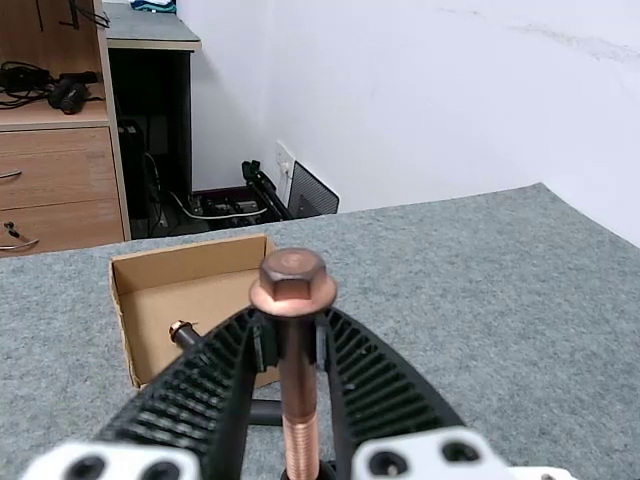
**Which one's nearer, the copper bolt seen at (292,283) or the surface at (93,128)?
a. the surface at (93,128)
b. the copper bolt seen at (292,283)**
b. the copper bolt seen at (292,283)

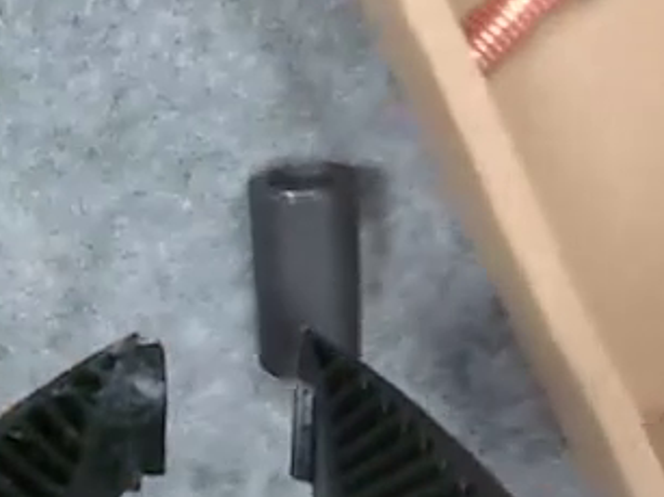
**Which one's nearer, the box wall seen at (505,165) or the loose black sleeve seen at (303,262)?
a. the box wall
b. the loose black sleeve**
a. the box wall

